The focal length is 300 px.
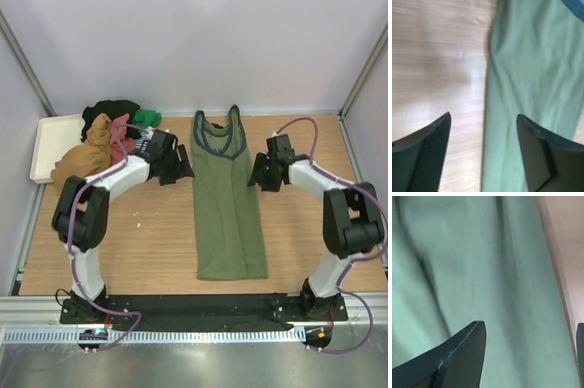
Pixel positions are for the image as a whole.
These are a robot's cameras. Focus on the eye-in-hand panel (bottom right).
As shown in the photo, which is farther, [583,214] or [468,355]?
[583,214]

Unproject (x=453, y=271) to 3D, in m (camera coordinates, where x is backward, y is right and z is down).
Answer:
(-0.202, -0.022, -0.013)

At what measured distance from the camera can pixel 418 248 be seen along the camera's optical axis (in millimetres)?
207

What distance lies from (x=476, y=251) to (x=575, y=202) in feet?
0.220

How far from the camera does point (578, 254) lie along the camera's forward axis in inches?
6.32

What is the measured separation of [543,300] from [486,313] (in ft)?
0.139

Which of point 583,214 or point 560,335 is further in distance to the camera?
point 560,335

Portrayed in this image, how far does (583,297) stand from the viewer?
16.9cm

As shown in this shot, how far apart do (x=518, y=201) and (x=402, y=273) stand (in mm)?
100

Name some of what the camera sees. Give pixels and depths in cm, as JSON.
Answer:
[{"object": "green cloth", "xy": [441, 223], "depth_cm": 19.1}]

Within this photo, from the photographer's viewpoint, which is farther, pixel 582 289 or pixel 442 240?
pixel 442 240

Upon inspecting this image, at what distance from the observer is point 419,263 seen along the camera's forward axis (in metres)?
0.211

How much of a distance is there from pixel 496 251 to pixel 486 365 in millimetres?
87

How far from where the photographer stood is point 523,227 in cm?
16.8

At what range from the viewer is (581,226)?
6.06 inches

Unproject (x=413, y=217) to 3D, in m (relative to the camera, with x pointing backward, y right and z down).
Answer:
(-0.199, -0.046, -0.047)

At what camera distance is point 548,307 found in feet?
0.596

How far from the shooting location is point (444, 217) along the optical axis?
0.620 feet
